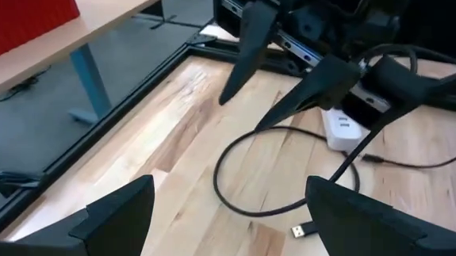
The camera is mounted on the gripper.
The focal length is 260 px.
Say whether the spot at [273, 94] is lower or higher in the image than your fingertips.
higher
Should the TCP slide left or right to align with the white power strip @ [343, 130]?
right
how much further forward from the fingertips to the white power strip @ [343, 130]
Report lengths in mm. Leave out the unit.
289
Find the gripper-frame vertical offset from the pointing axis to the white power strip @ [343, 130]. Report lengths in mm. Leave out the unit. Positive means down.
65
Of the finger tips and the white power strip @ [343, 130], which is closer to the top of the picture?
the white power strip @ [343, 130]
